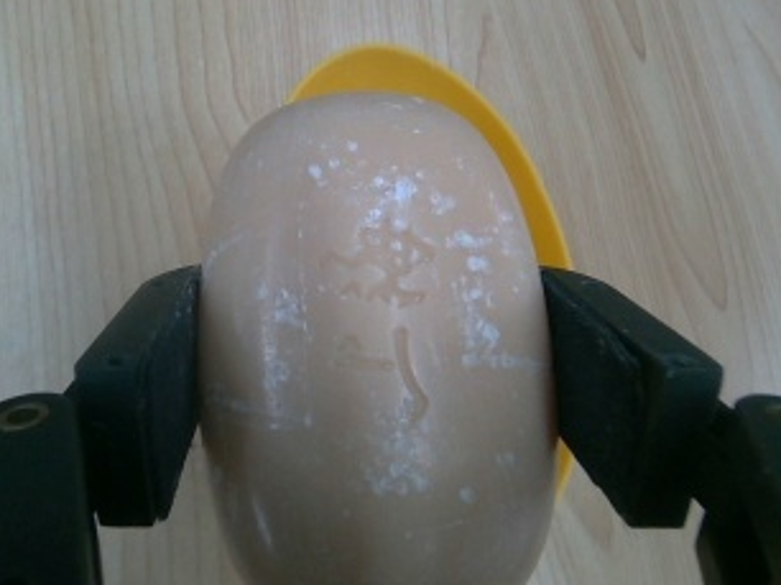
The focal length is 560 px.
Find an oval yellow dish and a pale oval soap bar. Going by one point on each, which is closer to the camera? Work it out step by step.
Oval yellow dish: pixel (389, 67), depth ≈ 15.4 cm
Pale oval soap bar: pixel (376, 366), depth ≈ 6.9 cm
Comparison: 6.9 < 15.4
Closer to the camera: pale oval soap bar
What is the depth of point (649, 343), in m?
0.07
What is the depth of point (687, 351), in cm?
6.6
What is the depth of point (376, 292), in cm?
7.1
